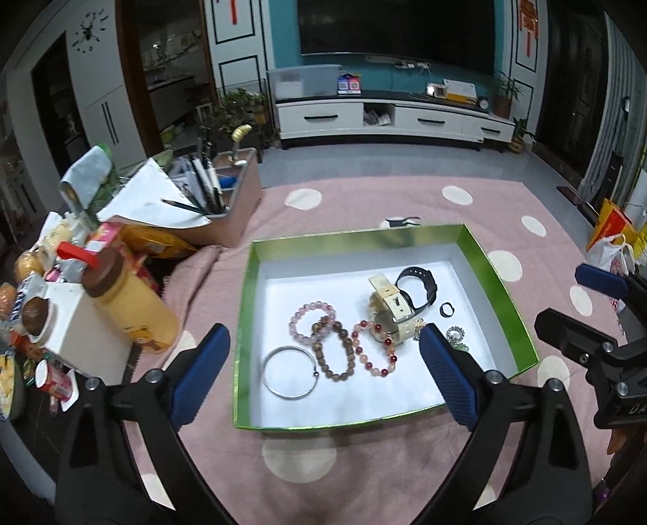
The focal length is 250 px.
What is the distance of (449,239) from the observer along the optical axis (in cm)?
31.2

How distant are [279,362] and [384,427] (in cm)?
13.3

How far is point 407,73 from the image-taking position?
5.094 ft

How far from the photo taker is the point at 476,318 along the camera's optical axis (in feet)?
0.896

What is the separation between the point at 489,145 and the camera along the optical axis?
1.801 metres

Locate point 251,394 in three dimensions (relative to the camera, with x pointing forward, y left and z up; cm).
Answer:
(19.8, 6.7, -12.9)

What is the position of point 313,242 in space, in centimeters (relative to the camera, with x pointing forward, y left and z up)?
(29.4, 1.1, 1.7)

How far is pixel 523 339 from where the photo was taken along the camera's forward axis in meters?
0.181

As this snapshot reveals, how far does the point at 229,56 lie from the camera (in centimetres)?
136.8

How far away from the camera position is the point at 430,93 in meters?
1.620

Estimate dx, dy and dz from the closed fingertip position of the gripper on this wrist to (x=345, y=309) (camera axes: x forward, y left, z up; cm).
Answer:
(17.0, -2.7, -3.1)

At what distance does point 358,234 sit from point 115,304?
0.293 m

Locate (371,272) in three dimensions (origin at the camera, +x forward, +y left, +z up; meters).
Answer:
(0.336, -0.065, -0.022)

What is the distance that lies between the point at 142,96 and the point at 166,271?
2497mm

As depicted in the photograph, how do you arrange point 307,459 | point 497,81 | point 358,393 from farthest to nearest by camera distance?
point 497,81
point 358,393
point 307,459

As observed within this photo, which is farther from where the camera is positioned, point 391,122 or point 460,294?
point 391,122

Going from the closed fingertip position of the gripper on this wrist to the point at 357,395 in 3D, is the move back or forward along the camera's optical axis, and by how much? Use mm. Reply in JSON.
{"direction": "forward", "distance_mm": 95}

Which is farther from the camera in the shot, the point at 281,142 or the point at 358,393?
the point at 281,142

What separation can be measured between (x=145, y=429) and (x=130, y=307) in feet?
0.774

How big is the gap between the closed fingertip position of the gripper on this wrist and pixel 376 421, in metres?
0.099

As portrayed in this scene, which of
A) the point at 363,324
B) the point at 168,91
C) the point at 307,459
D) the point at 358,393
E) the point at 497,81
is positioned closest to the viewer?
the point at 307,459

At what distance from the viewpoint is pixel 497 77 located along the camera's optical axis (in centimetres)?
141.1

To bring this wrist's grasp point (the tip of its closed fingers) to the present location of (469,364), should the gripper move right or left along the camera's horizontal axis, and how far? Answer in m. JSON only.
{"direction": "right", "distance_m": 0.054}

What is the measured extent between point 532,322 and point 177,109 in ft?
12.244

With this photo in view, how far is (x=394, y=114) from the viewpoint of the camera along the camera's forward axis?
1561 mm

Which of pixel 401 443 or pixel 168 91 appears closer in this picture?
pixel 401 443

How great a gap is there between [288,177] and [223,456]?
58.00 inches
